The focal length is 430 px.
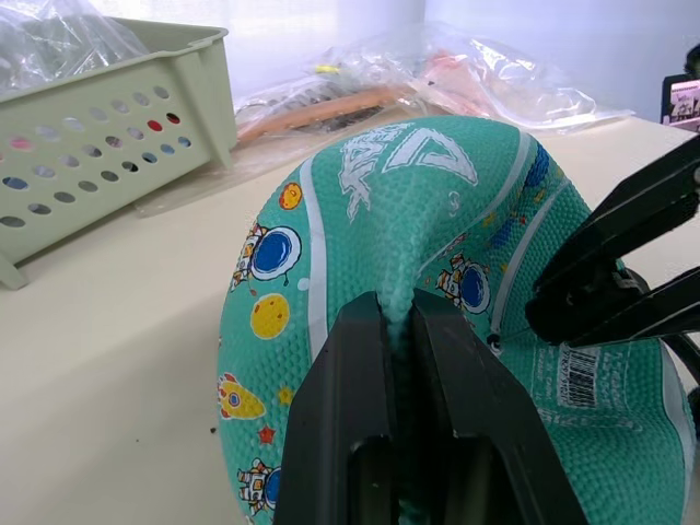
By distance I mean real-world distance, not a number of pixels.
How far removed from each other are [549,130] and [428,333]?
0.504 m

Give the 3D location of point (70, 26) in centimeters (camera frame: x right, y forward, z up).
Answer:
(-22.5, 34.4, 19.4)

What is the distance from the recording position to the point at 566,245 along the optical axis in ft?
0.454

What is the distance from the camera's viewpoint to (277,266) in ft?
0.404

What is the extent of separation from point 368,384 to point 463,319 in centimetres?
2.2

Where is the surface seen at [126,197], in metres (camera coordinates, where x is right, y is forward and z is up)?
(-0.165, 0.318, 0.050)

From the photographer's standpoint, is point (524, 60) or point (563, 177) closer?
point (563, 177)

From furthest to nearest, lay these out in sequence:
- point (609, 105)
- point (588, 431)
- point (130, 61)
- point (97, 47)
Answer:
point (609, 105) → point (97, 47) → point (130, 61) → point (588, 431)

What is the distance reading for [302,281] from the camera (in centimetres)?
11.5

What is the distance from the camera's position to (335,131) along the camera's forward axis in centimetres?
48.2

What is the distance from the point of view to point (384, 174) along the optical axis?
110 mm

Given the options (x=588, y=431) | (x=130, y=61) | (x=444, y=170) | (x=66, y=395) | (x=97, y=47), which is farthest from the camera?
(x=97, y=47)

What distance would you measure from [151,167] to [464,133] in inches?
10.91

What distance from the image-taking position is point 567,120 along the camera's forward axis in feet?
1.660

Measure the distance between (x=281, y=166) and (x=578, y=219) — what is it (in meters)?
0.315

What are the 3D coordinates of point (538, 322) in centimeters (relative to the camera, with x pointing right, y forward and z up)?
(6.7, 15.1, -2.0)

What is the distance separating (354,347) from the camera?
70mm

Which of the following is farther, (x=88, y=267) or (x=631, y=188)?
(x=88, y=267)

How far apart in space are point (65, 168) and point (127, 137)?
1.92 inches

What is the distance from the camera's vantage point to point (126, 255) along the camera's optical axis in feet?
1.013

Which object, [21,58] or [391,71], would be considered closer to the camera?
[21,58]

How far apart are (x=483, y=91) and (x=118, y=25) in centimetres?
40.8

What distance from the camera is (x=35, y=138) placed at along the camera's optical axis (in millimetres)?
258
